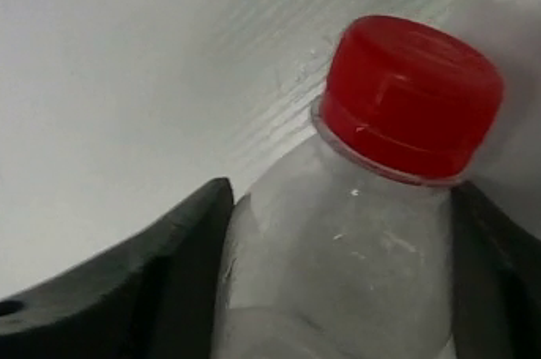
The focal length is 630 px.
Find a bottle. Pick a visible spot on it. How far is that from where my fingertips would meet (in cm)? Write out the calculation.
Where the fingertips would meet: at (339, 192), depth ~ 14.9 cm
Bottle: at (332, 326), depth ~ 11.9 cm
Ahead = object depth - fingertip depth = 11.9 - 14.9 = -3.0 cm
Right of the fingertips ~ 0.0 cm
Down from the fingertips ~ 2.2 cm
Straight-line distance = sqrt(ahead**2 + right**2 + down**2) = sqrt((-3.0)**2 + 0.0**2 + 2.2**2) = 3.7 cm
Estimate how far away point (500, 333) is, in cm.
8.8
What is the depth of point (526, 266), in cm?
9.0
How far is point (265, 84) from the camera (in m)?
0.17
